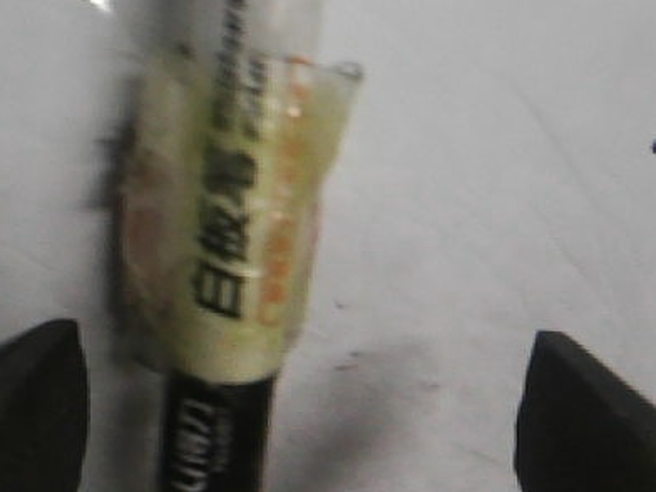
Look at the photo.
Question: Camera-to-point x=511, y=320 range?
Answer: 15.3 centimetres

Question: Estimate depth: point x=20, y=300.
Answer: 11.6 centimetres

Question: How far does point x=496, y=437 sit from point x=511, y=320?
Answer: 2.6 centimetres

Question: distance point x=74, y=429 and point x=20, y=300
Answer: 2.0 centimetres

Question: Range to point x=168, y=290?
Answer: 10.0 centimetres

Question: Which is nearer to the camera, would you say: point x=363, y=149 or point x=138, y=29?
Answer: point x=138, y=29

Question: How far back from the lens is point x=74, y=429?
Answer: 11.1 centimetres

